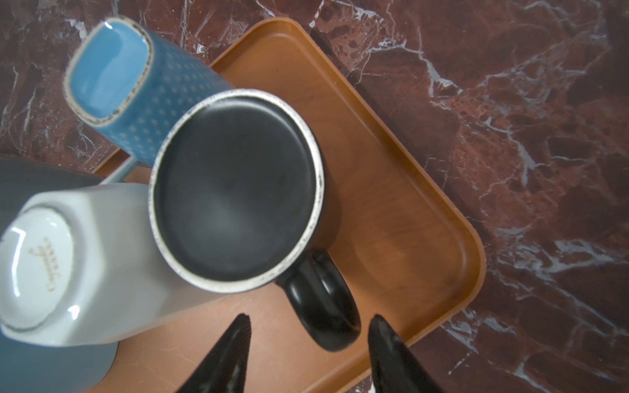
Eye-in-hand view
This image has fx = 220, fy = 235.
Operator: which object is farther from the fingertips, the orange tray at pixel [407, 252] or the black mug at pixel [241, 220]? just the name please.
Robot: orange tray
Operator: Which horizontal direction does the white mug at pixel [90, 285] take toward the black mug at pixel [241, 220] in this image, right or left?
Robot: right
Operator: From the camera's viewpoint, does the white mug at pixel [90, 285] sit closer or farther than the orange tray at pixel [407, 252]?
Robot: closer
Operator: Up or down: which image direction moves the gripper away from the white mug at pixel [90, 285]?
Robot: down
